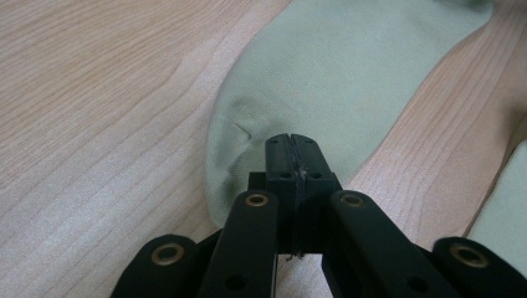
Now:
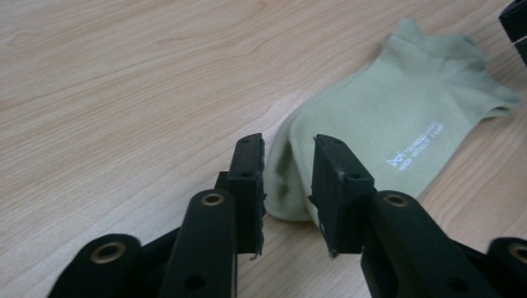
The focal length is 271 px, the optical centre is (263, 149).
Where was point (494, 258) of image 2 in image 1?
on the gripper
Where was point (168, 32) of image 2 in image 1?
out of view
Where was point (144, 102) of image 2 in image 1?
out of view
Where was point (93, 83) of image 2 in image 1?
out of view
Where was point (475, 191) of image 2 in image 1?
[450, 148]
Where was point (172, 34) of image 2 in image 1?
out of view
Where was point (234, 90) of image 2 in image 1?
[121, 43]
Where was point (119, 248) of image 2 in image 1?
on the gripper
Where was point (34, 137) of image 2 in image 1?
out of view
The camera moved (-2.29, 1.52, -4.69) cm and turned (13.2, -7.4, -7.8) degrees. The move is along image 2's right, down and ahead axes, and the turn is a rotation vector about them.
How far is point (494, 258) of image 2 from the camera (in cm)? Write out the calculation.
Match in image 1: it moves with the camera, so can't triangulate
Depth by eye ≈ 5.9 cm
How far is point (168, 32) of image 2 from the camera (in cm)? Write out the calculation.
Match in image 1: out of view, so can't triangulate
Depth by eye ≈ 20.9 cm
